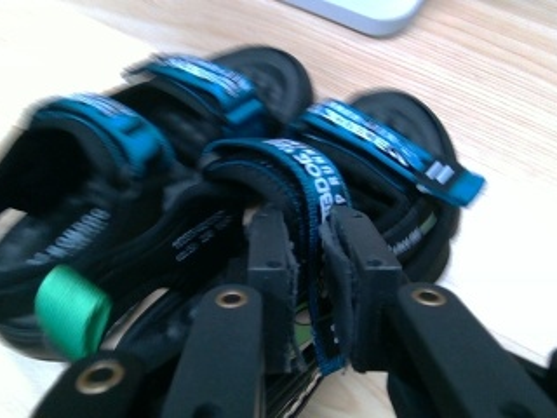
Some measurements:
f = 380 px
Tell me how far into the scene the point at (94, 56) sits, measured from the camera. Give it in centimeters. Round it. Roughly 26 cm from the viewpoint.
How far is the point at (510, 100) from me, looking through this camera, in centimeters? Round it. The depth is 22 cm.
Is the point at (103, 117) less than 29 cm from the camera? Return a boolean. True
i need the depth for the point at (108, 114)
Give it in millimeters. Maybe 127 mm.
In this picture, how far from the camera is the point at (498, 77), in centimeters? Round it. That's 23 cm.
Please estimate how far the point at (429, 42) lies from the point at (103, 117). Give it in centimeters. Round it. ~21 cm
